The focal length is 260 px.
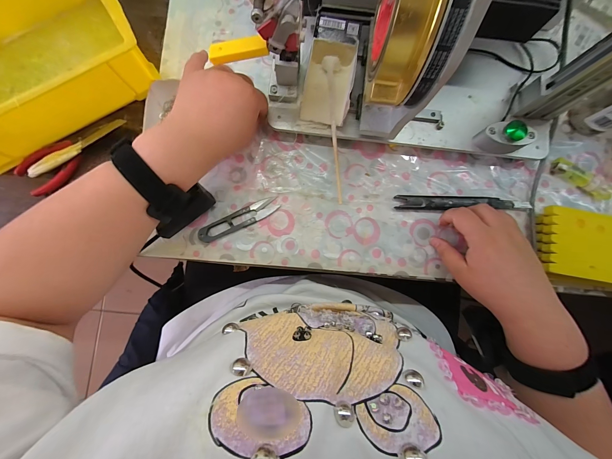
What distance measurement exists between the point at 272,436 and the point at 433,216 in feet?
0.942

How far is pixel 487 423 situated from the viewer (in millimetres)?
165

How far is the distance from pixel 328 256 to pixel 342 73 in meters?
0.219

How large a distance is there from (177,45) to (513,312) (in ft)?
1.654

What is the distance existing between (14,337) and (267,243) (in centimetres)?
21.6

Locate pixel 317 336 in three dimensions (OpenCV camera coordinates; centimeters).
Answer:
(0.9, 8.8, 21.3)

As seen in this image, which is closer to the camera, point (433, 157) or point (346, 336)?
point (346, 336)

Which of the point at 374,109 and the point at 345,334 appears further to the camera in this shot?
the point at 374,109

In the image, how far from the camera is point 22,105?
26.0cm

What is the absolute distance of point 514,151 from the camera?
1.049 feet

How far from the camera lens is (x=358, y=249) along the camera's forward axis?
0.321 m

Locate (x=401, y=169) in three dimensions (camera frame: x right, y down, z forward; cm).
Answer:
(12.3, -7.7, 33.7)

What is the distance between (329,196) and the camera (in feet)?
1.079

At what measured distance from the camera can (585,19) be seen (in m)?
0.347

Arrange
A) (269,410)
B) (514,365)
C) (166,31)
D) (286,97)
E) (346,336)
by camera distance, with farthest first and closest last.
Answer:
(166,31) > (286,97) > (514,365) > (346,336) > (269,410)

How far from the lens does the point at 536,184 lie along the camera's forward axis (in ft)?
1.076

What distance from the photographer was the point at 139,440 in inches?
4.97

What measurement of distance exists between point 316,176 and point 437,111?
164 mm

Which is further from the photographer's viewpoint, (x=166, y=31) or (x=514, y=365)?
(x=166, y=31)

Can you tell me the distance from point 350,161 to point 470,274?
0.623ft

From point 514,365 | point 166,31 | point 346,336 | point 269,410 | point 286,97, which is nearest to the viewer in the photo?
point 269,410

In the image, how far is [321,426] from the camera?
0.515ft

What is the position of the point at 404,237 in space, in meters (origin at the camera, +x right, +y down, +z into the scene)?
(0.124, 0.010, 0.327)
